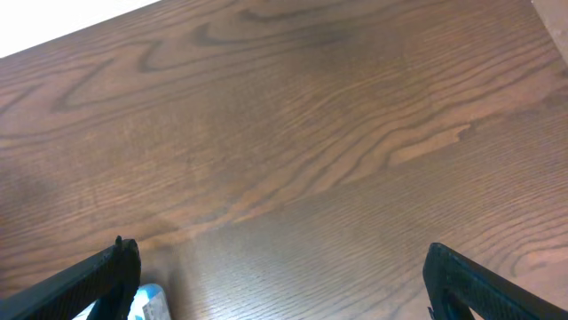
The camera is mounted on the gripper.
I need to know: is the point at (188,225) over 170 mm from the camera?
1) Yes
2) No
1

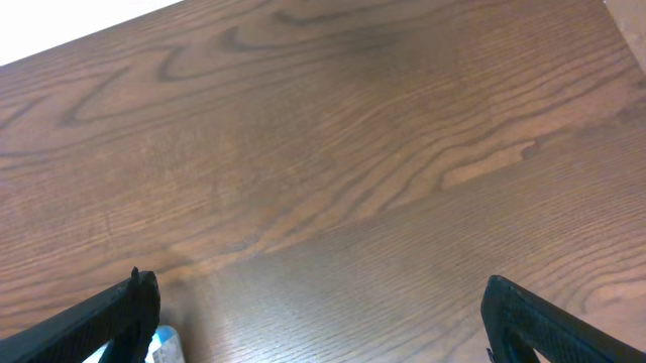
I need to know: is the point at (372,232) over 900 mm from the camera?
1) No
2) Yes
1

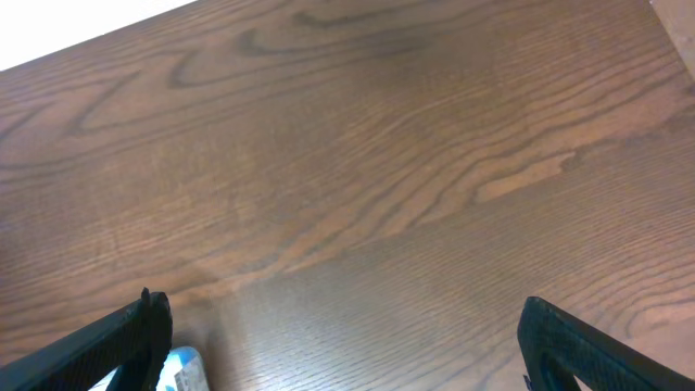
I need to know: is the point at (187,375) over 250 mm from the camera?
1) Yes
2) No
1

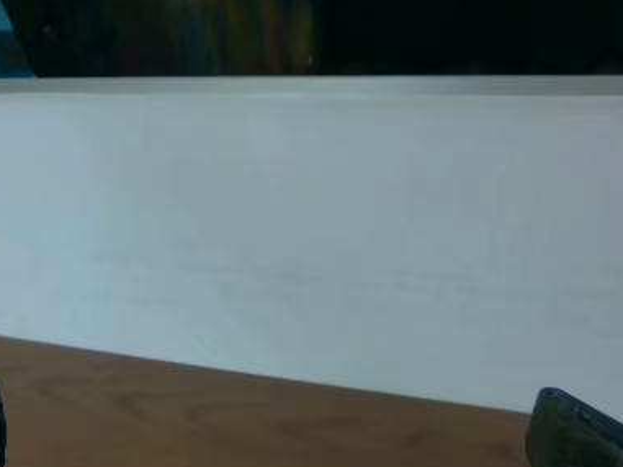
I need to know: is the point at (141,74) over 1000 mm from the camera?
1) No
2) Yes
1

